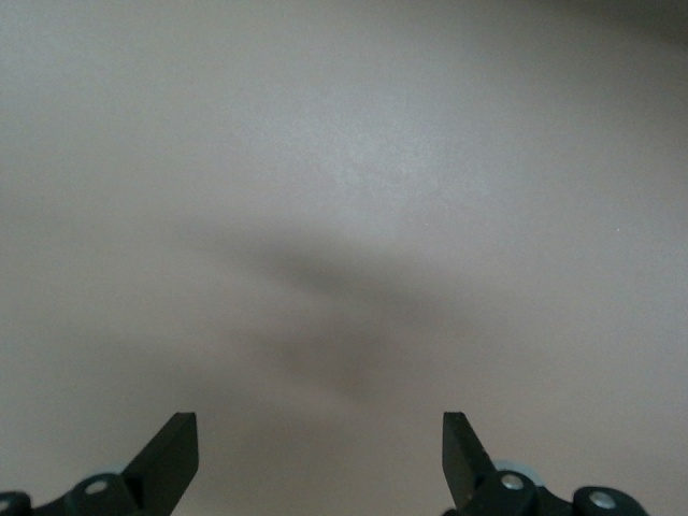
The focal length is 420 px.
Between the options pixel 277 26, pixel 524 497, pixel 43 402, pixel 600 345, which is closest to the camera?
pixel 524 497

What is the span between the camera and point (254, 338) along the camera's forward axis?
39.6 cm

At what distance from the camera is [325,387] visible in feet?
1.310

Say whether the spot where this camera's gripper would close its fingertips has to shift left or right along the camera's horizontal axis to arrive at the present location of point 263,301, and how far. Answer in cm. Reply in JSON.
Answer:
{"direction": "left", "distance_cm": 6.8}

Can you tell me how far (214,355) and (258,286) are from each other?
81 millimetres

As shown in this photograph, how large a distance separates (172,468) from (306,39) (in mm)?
347

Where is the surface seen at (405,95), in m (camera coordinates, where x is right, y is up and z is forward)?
(0.051, 0.146, 0.362)

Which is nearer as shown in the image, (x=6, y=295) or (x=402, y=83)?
(x=402, y=83)

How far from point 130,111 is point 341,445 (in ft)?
1.213

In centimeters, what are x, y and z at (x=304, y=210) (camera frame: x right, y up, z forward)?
(-3.9, 4.8, 37.9)

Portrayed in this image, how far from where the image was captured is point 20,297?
0.400 meters

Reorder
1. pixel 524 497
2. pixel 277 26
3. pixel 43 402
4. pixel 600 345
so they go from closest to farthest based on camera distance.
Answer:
pixel 524 497, pixel 277 26, pixel 600 345, pixel 43 402

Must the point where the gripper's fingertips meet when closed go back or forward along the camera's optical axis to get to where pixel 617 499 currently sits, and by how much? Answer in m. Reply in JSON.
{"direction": "back", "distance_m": 0.071}

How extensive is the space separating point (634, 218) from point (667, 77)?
0.120m

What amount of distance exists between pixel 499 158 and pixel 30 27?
0.430 meters

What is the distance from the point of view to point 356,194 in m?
0.375

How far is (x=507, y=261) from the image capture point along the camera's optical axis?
1.238ft

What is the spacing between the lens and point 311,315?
39.1 cm

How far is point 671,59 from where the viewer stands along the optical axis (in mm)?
349

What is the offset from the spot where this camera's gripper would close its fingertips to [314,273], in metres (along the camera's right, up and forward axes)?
(-0.020, 0.052, 0.221)

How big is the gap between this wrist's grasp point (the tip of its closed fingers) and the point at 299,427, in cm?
26.3

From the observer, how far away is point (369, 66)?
36.0cm

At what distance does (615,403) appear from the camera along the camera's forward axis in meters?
0.390

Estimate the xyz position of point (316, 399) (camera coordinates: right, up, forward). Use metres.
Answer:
(-0.030, -0.132, 0.401)

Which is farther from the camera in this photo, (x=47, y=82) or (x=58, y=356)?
(x=58, y=356)

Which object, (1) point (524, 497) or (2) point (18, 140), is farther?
(2) point (18, 140)

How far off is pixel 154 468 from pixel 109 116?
35.8cm
